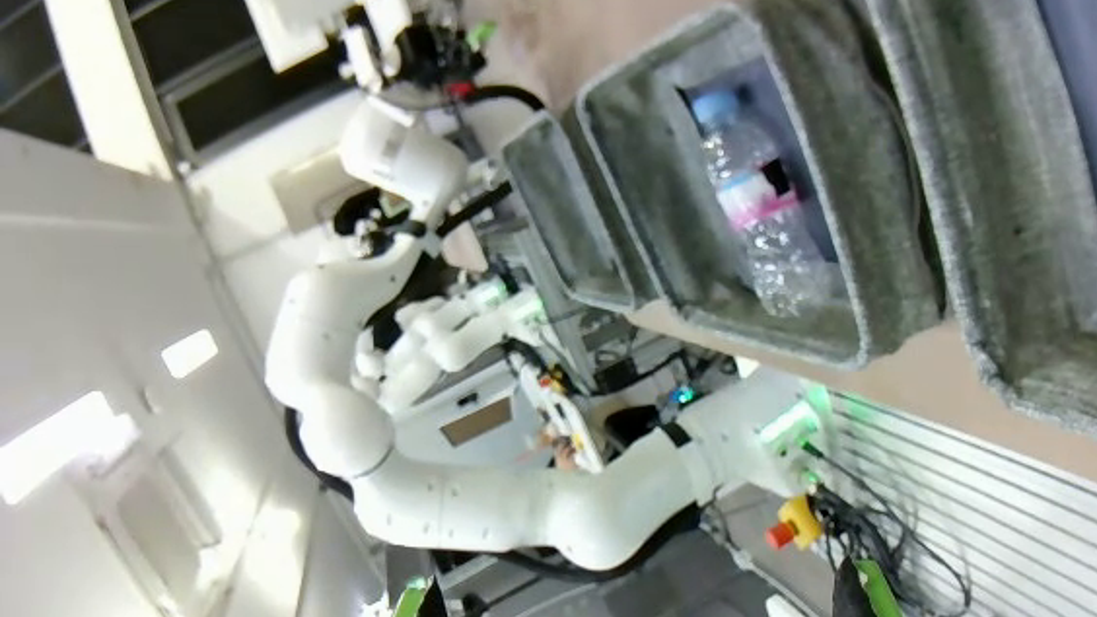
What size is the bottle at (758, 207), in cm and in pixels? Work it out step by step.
True size: about 17.3 cm
Edges: (710, 95), (804, 313)
Size in pixels = sqrt((804 - 710)^2 + (313 - 95)^2) = 237 px
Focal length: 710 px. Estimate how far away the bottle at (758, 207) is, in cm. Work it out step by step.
Depth = focal length * true size / size in pixels = 710 * 17.3 / 237 = 51.8 cm
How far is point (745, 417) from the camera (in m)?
0.945
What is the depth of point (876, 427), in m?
0.827
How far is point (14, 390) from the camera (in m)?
1.953
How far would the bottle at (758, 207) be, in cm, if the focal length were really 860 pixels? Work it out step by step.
Depth = focal length * true size / size in pixels = 860 * 17.3 / 237 = 62.8 cm
